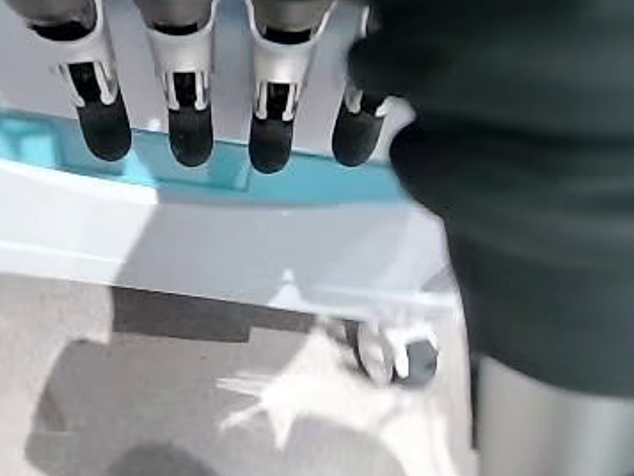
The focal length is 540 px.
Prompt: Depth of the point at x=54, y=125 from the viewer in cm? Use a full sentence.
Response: The distance from the camera to the point at x=54, y=125 is 32.2 cm.

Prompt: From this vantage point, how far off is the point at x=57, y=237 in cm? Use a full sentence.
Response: From the lens, the point at x=57, y=237 is about 46.2 cm away.

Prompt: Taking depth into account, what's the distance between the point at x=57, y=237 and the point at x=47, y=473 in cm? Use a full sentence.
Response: From the point at x=57, y=237 to the point at x=47, y=473 it is 28.9 cm.

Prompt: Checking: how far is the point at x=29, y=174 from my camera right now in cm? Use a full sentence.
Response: The photo places the point at x=29, y=174 at a depth of 37.1 cm.

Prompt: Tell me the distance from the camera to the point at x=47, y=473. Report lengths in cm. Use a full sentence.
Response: Looking through the camera, the point at x=47, y=473 is about 54.9 cm away.

